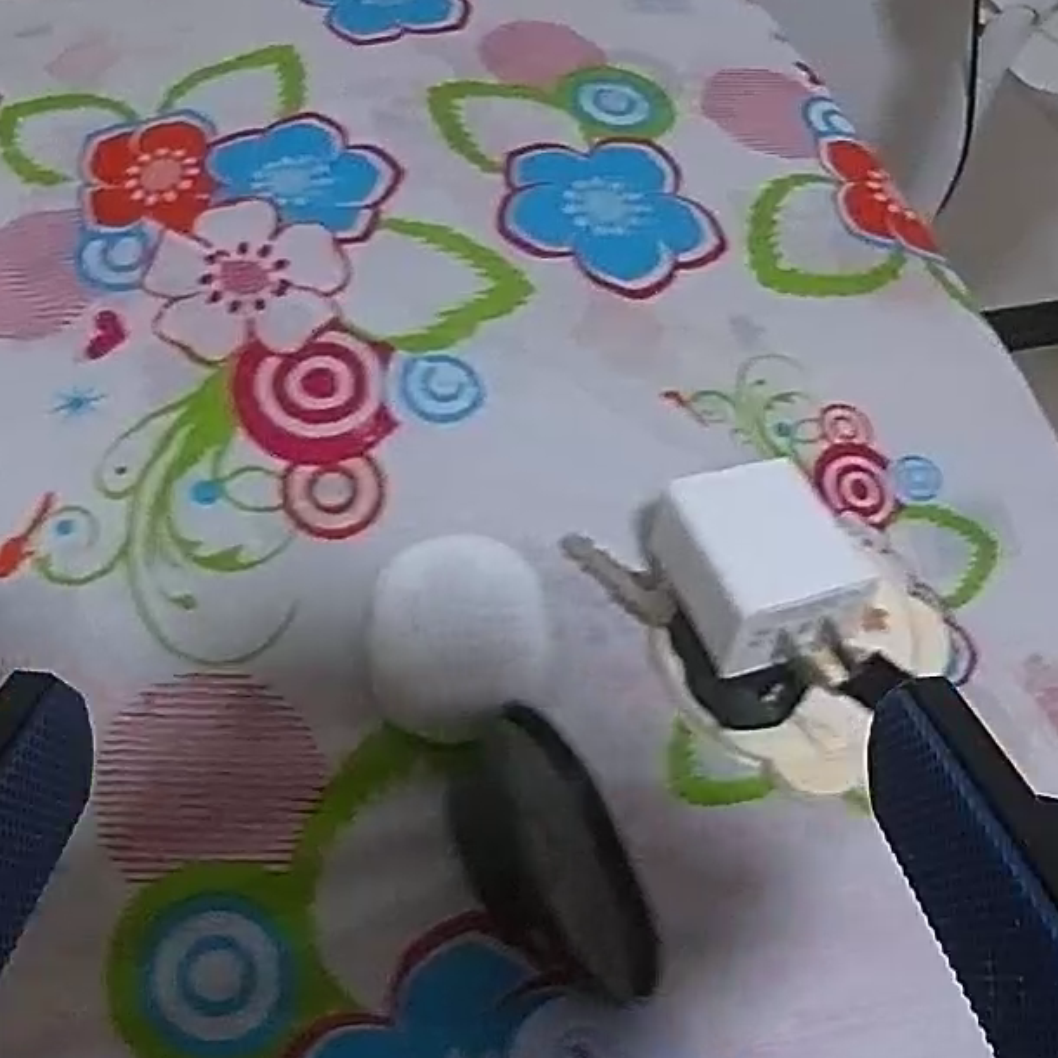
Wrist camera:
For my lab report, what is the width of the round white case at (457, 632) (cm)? About 4.5 cm.
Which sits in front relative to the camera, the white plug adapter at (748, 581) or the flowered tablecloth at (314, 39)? The white plug adapter.
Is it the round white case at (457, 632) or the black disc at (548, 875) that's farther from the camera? The round white case.
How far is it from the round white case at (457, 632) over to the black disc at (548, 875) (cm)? About 7.2 cm.
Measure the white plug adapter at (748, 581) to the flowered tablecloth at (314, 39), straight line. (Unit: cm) About 31.0 cm.
